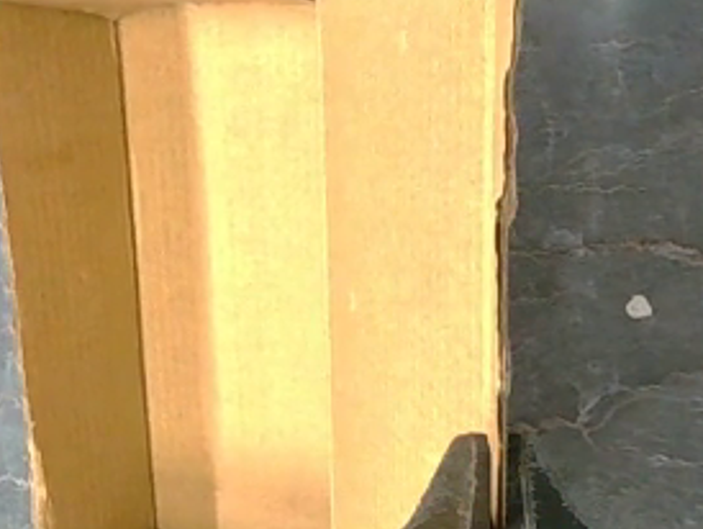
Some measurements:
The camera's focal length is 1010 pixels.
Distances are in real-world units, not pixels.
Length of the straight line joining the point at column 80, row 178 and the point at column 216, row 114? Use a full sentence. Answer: A straight line from the point at column 80, row 178 to the point at column 216, row 114 would be 4.2 centimeters long.
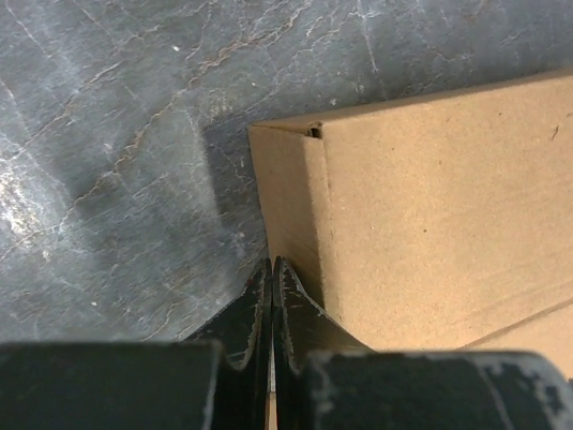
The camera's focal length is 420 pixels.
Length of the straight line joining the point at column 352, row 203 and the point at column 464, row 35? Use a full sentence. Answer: A straight line from the point at column 352, row 203 to the point at column 464, row 35 would be 11.7 centimeters long.
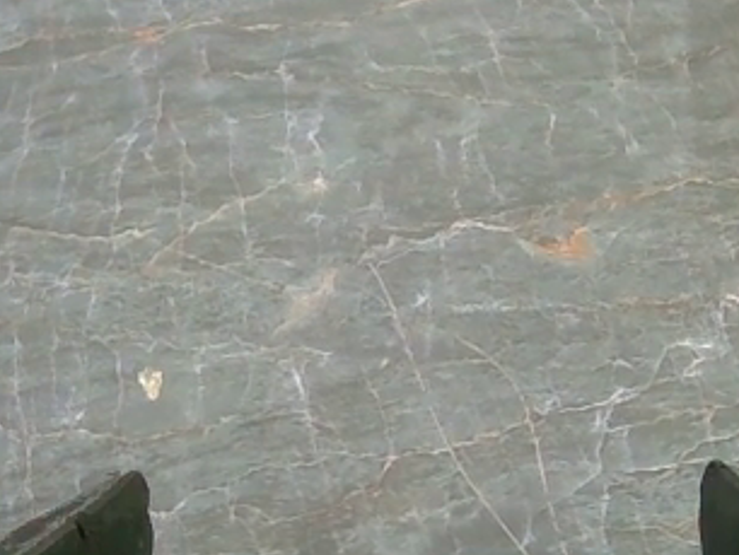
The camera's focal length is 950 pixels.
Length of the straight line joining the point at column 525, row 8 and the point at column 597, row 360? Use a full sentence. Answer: A straight line from the point at column 525, row 8 to the point at column 597, row 360 would be 15.9 centimeters long.
